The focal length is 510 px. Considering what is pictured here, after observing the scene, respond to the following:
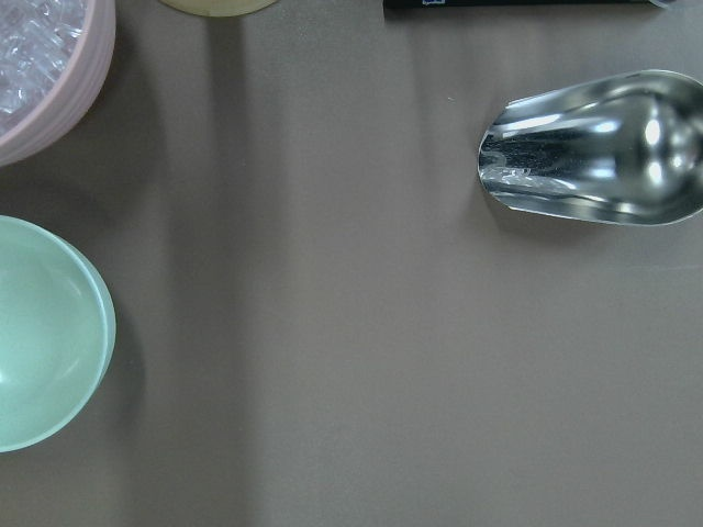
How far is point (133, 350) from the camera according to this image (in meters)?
0.344

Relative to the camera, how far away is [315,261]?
0.348m

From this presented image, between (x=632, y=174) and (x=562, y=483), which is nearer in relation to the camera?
(x=632, y=174)

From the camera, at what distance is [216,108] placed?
13.57 inches

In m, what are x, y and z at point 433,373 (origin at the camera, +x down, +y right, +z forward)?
(0.078, 0.056, 0.351)

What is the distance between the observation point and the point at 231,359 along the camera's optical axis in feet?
1.135

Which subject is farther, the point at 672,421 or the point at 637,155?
the point at 672,421

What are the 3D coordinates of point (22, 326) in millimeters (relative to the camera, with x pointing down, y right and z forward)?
(44, -223, 342)

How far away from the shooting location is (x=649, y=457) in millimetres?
357

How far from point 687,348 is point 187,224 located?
35.9 centimetres

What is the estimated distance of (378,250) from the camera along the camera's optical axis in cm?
35.0

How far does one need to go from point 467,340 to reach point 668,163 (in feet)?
0.567

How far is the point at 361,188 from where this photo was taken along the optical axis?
34.9 centimetres

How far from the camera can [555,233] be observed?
1.163 feet

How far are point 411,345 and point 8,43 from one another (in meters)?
0.304

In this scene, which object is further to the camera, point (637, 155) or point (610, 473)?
point (610, 473)

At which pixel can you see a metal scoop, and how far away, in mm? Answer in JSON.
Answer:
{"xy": [599, 148], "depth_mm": 332}

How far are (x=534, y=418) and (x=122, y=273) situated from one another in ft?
0.985
